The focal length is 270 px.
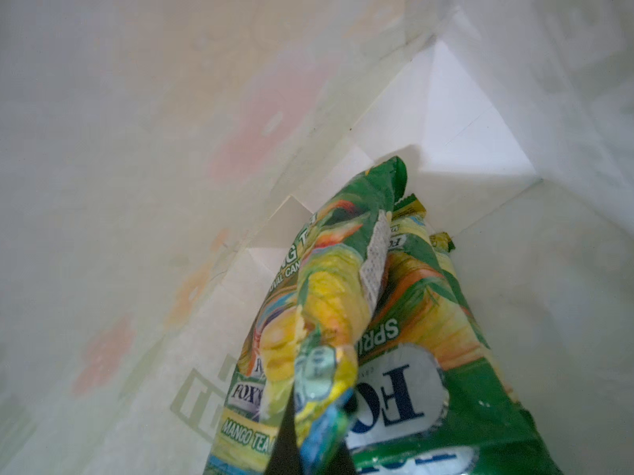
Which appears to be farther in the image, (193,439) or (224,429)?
(193,439)

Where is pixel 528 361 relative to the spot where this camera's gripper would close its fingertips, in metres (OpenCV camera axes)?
(0.122, 0.015, 0.058)

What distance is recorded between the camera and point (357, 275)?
3.78 inches

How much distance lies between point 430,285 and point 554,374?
81 mm

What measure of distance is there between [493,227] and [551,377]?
85 millimetres

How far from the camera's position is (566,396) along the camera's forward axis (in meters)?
0.139

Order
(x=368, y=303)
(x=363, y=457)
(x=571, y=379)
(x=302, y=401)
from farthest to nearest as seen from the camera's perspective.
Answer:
(x=571, y=379) > (x=363, y=457) > (x=368, y=303) > (x=302, y=401)

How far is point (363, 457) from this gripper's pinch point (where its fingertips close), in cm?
5.2

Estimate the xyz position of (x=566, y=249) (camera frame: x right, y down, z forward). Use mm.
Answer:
(141, 6, 155)

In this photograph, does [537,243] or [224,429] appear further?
[537,243]

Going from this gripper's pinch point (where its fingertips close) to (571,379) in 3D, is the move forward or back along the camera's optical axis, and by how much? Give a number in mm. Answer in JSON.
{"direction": "forward", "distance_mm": 44}

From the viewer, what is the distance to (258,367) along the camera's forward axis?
0.410ft

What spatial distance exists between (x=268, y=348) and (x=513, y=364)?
142 millimetres

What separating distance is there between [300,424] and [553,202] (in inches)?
7.35

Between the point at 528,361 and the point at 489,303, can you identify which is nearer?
the point at 528,361

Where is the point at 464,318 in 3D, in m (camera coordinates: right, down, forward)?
(0.071, 0.037, 0.131)

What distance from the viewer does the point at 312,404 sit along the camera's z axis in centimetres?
7.0

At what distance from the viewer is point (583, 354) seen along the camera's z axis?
13.9 centimetres

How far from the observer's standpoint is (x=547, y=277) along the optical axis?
0.157 meters

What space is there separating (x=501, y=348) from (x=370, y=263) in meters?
0.120

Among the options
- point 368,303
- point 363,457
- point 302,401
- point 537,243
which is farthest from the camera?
point 537,243

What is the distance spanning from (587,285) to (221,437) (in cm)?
19.8

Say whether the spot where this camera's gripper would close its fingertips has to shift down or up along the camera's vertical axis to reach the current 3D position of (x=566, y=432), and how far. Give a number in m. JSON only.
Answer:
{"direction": "down", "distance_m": 0.040}

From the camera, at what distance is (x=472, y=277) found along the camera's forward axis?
0.607 feet

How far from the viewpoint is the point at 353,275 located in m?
0.095

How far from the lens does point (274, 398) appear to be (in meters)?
0.106

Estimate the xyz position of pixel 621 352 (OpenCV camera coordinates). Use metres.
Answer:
(0.144, 0.051, 0.130)
